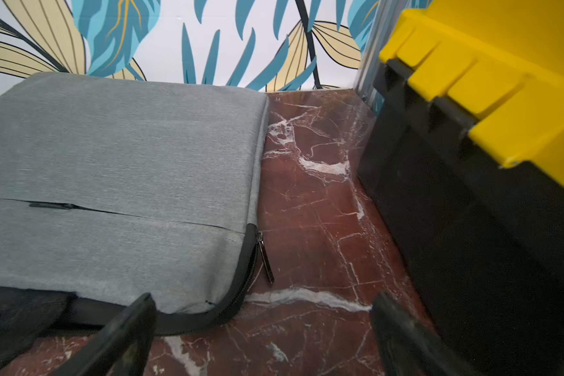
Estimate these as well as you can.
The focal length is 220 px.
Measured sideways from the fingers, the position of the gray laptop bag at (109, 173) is 6.3in to the left.
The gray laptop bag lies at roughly 8.8in from the camera.
